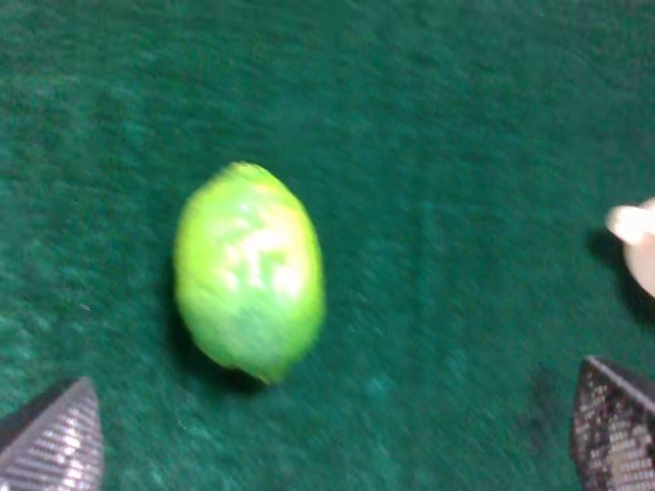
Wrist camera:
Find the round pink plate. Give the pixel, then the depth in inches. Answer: I can't find the round pink plate in this picture.
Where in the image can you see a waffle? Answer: There isn't a waffle in this view.
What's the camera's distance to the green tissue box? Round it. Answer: This photo doesn't show any green tissue box.
